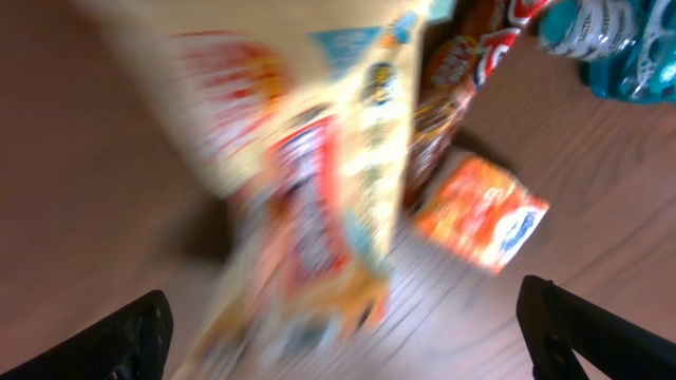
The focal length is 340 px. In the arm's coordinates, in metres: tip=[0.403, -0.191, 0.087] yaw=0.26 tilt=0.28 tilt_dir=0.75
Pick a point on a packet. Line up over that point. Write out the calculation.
Packet: at (480, 214)
Going straight down, the gripper lands at: (297, 219)
Offset right in the image ≈ 0.102 m
Offset up in the image ≈ -0.007 m
Image right, in the arm's axes = (cos(yaw), sin(yaw)) = (cos(0.26), sin(0.26)) = (0.966, 0.257)
Image up, in the arm's axes = (-sin(yaw), cos(yaw)) = (-0.257, 0.966)
Move = offset right × image right + offset up × image up = 0.102 × (0.966, 0.257) + (-0.007) × (-0.257, 0.966) = (0.100, 0.019) m
Goal = tip + move = (0.403, -0.191) + (0.100, 0.019) = (0.503, -0.172) m
Length of the move = √(0.100² + 0.019²) = 0.102 m
Lined up before moving (within 0.02 m)? 0.102 ≥ 0.02, so no
